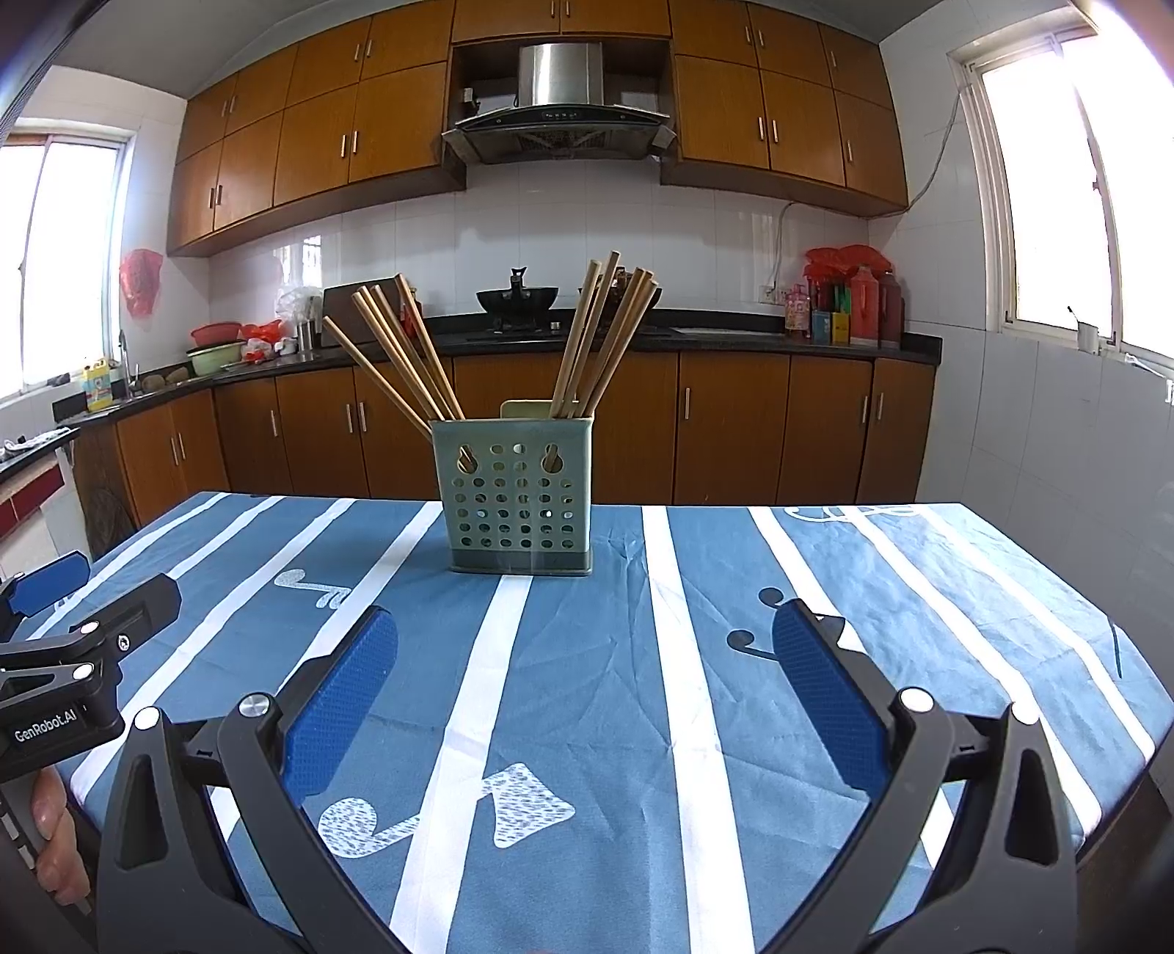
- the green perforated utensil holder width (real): 126 millimetres.
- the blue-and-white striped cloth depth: 205 millimetres.
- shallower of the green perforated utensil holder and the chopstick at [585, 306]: The chopstick.
